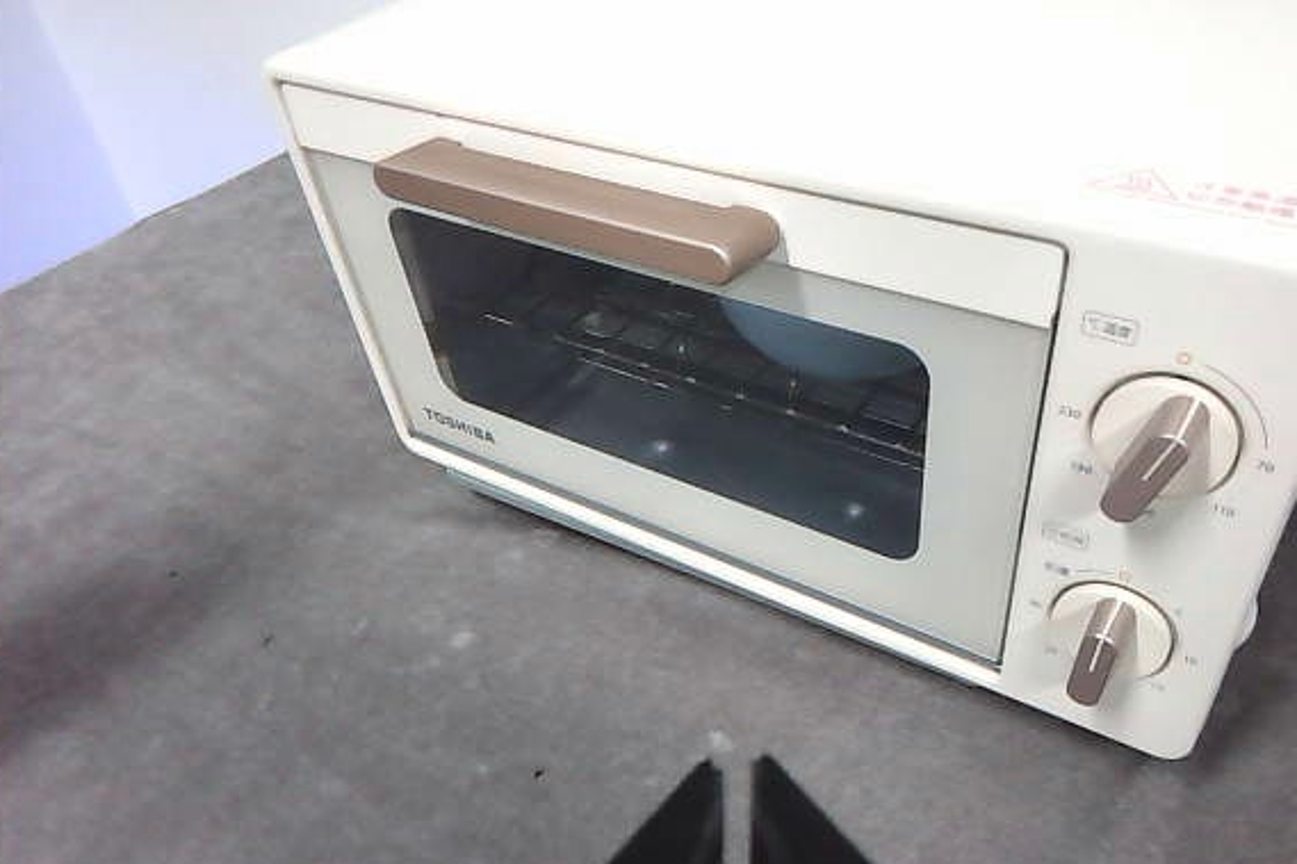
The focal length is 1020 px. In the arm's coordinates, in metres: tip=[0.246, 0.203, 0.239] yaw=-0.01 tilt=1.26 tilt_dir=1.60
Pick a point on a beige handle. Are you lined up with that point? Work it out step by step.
Beige handle: pixel (680, 238)
Going straight down, the gripper lands: below the image
Offset right in the image ≈ -0.016 m
Offset up in the image ≈ 0.190 m
Image right, in the arm's axes = (cos(yaw), sin(yaw)) = (cos(-0.01), sin(-0.01)) = (1.000, -0.010)
Image up, in the arm's axes = (-sin(yaw), cos(yaw)) = (0.010, 1.000)
Move = offset right × image right + offset up × image up = -0.016 × (1.000, -0.010) + 0.190 × (0.010, 1.000) = (-0.014, 0.190) m
Goal = tip + move = (0.246, 0.203) + (-0.014, 0.190) = (0.232, 0.393) m
Distance to move = √((-0.014)² + 0.190²) = 0.191 m
Lined up (within 0.02 m)? 0.191 ≥ 0.02, so no
